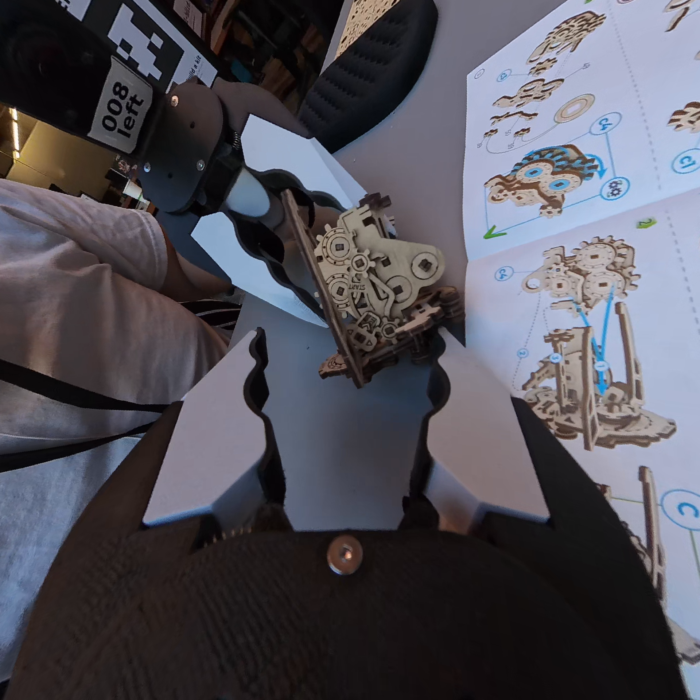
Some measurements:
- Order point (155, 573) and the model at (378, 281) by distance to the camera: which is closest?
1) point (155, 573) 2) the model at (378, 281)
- 1) point (155, 573)
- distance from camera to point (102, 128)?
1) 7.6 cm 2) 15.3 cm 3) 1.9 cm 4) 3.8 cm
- 2) 15.3 cm
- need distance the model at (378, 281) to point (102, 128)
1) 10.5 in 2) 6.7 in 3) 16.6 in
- 2) 6.7 in
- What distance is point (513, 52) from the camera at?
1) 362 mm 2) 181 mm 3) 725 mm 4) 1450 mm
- 2) 181 mm
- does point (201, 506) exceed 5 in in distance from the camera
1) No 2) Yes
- 1) No
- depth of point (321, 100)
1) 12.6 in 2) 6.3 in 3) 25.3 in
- 1) 12.6 in
